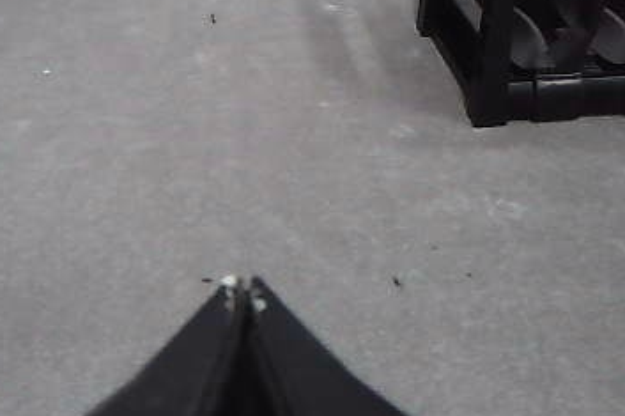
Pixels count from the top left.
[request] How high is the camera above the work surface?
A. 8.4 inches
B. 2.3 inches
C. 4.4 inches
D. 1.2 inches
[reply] A.
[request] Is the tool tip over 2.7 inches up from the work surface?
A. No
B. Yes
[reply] B.
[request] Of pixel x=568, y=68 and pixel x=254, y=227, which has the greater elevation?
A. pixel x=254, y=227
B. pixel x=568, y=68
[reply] B.
